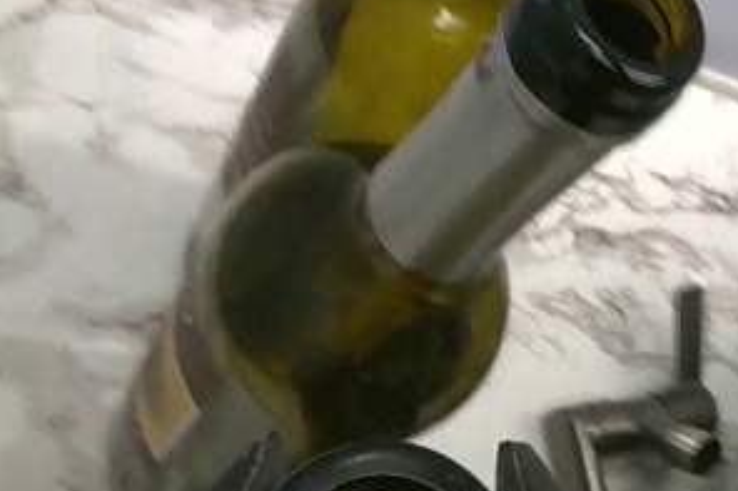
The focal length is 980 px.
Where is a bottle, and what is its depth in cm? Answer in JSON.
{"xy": [350, 280], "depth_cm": 19.6}
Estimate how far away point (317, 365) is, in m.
0.204
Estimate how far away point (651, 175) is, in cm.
54.4
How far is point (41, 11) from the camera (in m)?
0.419
